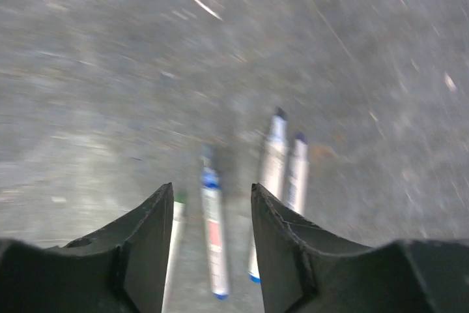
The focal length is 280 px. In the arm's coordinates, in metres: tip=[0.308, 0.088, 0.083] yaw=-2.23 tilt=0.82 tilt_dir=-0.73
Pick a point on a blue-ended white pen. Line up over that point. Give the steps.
Blue-ended white pen: pixel (210, 177)
Going straight down, the gripper lands at: (206, 172)
Offset right in the image ≈ 0.002 m
Offset up in the image ≈ -0.005 m
Image right, in the arm's axes = (cos(yaw), sin(yaw)) = (cos(-2.23), sin(-2.23)) = (-0.612, -0.790)
Image up, in the arm's axes = (-sin(yaw), cos(yaw)) = (0.790, -0.612)
Move = offset right · image right + offset up · image up = 0.002 · (-0.612, -0.790) + (-0.005) · (0.790, -0.612) = (-0.005, 0.001) m
Goal = tip + move = (0.308, 0.088) + (-0.005, 0.001) = (0.303, 0.089) m
Length of the move = √((-0.005)² + 0.001²) = 0.005 m
Lined up before the move (within 0.02 m)? 0.005 < 0.02, so yes
